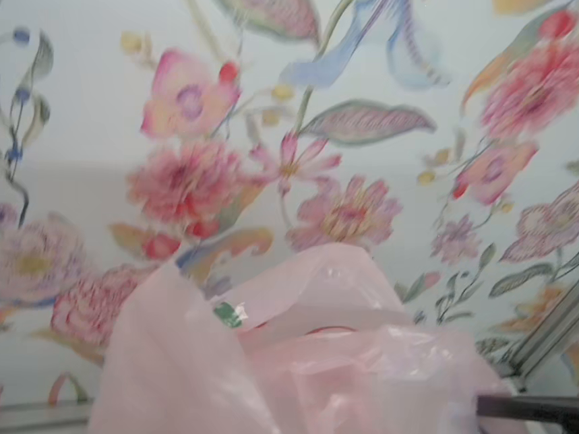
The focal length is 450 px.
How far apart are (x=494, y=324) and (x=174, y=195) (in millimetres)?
650

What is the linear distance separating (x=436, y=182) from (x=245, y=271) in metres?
0.265

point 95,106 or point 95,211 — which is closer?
point 95,106

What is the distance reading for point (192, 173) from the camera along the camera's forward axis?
471 mm

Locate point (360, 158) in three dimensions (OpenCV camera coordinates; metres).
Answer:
(0.080, -0.064, 0.533)

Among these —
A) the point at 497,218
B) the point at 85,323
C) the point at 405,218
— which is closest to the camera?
the point at 85,323

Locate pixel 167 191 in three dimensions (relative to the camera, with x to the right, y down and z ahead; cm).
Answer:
(-13.2, -2.6, 47.5)

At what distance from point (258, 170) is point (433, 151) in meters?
0.215

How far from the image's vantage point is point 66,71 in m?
0.366

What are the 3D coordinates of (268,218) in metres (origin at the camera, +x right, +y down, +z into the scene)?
(-0.028, 0.001, 0.547)

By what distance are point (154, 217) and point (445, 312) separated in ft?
1.746

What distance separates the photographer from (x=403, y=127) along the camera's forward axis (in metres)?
0.521

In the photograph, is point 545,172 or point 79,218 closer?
point 79,218

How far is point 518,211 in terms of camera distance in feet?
2.213

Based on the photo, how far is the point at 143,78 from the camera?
39.3 cm

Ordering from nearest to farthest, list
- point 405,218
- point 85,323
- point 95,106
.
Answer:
point 95,106 < point 85,323 < point 405,218

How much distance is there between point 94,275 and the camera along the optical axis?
20.09 inches

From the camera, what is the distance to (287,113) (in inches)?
18.28

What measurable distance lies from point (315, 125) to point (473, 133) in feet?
0.670

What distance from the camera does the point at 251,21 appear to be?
39.4 centimetres

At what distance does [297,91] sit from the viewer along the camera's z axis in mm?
452

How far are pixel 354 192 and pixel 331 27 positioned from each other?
0.199 meters
